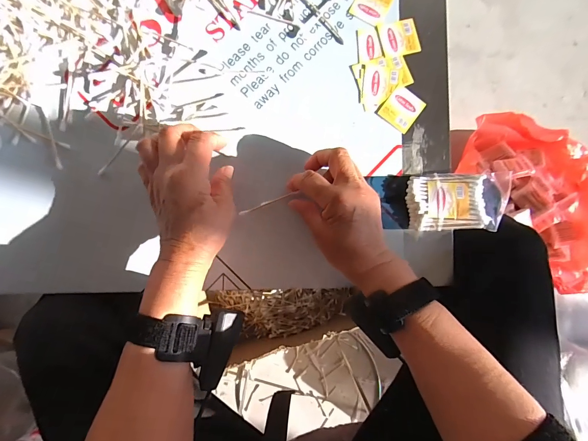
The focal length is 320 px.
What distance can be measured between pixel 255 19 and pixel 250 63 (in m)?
0.051

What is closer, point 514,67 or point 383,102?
point 383,102

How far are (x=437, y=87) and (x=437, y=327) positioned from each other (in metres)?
0.266

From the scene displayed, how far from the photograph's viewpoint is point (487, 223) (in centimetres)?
34.4

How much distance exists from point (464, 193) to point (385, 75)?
16.0 cm

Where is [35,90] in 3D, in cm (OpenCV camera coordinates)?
(-27.5, -13.8, 33.7)

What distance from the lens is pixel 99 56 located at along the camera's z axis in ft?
1.137

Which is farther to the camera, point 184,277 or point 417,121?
point 417,121

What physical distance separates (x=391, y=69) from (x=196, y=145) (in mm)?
238

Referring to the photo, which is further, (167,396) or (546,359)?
(546,359)

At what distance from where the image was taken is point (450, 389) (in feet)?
0.780

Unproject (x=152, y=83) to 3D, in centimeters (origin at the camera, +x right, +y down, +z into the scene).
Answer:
(-15.5, -15.0, 34.7)

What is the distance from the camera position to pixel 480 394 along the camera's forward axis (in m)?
0.229

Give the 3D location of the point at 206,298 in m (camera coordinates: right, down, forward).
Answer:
(-0.202, 0.179, 0.732)

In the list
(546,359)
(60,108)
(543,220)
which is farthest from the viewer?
(543,220)

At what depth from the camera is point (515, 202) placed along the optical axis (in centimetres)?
73.1

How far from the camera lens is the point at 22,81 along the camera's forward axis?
1.100 feet

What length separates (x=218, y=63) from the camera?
1.160ft

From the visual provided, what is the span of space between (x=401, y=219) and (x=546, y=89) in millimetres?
831

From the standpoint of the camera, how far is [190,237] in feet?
0.890

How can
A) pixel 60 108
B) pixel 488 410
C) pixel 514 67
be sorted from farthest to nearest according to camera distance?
pixel 514 67, pixel 60 108, pixel 488 410

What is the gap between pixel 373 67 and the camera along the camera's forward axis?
14.25 inches

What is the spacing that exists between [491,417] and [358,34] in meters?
0.384
